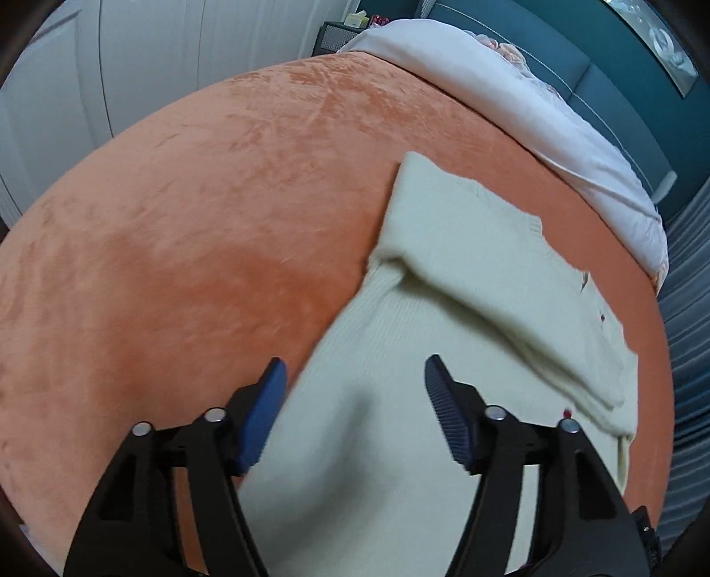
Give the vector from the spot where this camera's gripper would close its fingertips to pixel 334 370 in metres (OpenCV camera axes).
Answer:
(-0.012, 0.011, 0.018)

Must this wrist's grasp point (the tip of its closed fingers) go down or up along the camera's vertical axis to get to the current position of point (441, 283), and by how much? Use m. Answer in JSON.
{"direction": "up", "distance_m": 0.039}

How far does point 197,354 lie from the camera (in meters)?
0.137

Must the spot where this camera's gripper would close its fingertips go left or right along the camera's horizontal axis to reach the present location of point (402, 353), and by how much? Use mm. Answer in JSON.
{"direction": "right", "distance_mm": 30}

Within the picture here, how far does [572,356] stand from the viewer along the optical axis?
20.9 cm

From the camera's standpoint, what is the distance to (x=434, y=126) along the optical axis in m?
0.399

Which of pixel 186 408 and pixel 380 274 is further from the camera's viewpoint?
pixel 380 274

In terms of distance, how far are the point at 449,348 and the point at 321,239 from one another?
0.408ft

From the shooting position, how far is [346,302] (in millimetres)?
187

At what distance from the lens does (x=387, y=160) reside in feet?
0.947

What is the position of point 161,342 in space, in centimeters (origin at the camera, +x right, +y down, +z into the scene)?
(-11.6, 3.2, 13.0)

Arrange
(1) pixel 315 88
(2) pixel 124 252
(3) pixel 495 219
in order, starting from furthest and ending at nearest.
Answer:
(1) pixel 315 88 > (3) pixel 495 219 > (2) pixel 124 252

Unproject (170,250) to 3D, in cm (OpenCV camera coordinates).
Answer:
(-12.9, -2.7, 15.7)

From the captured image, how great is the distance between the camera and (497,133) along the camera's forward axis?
0.548 meters

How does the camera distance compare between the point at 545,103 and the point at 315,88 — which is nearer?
the point at 315,88

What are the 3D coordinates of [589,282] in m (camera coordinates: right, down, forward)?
(0.389, -0.013, 0.329)

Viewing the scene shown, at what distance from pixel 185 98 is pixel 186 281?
0.293 meters

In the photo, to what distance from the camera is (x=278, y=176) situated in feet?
0.726

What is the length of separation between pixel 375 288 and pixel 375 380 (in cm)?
6.1

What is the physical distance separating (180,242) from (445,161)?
0.340m

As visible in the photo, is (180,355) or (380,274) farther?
(380,274)

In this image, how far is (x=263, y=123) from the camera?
10.01 inches

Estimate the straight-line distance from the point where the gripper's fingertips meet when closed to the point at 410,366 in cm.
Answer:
5.2

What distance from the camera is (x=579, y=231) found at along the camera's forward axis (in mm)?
458

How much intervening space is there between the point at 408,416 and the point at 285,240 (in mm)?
146

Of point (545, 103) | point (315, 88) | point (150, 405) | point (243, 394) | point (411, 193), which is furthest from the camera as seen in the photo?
point (545, 103)

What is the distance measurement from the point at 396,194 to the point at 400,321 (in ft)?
0.403
